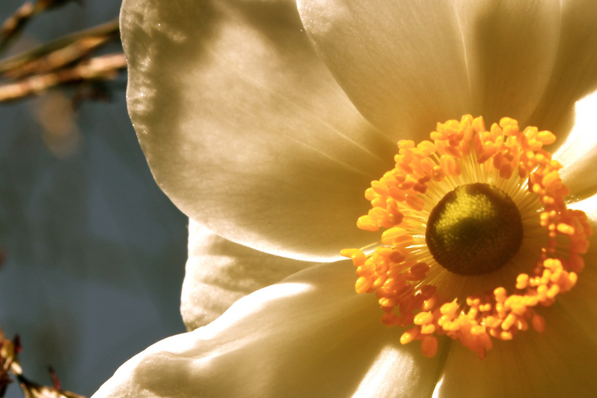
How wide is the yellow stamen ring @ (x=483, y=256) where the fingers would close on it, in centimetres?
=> 2.1 cm
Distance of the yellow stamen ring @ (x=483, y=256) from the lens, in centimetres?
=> 10.6 cm
